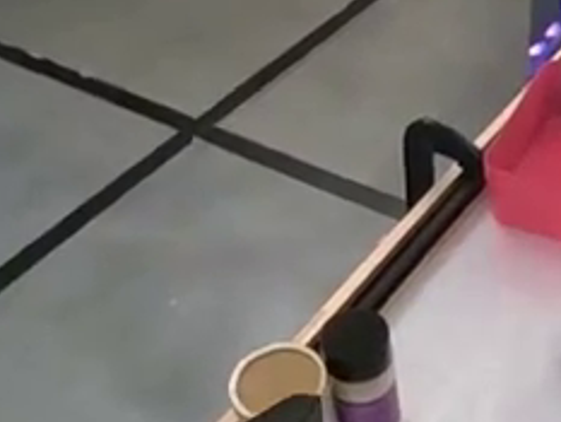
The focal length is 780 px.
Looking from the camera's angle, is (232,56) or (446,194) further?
(232,56)

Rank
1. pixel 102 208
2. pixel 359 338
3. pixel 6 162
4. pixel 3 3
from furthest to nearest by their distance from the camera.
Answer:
1. pixel 3 3
2. pixel 6 162
3. pixel 102 208
4. pixel 359 338

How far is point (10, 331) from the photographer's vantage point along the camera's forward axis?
1.933 m

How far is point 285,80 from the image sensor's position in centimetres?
254.7

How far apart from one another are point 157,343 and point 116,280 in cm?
24.6

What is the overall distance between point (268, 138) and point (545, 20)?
33.29 inches

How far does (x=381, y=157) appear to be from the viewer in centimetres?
218.6

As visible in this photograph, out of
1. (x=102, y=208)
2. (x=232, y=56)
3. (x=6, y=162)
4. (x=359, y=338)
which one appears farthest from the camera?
(x=232, y=56)

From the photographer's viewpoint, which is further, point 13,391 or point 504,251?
point 13,391

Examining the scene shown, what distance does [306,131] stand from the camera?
2.334m

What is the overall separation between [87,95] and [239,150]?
1.949ft

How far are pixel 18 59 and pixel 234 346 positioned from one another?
1.533 m

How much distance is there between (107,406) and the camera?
5.651 feet

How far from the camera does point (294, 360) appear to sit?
481 millimetres

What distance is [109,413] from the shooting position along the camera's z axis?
5.594ft

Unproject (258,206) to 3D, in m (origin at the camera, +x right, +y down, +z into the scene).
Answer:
(-0.046, -0.009, 2.118)

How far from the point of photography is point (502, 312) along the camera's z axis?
2.039ft

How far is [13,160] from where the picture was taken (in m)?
2.441

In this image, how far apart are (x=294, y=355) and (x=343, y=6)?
2515 millimetres

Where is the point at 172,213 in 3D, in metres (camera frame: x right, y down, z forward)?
(-0.266, 0.012, 2.156)

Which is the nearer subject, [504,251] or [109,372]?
[504,251]

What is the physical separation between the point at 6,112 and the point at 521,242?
7.284ft

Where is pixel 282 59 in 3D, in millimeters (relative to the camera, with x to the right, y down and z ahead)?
(24, -484, 2645)
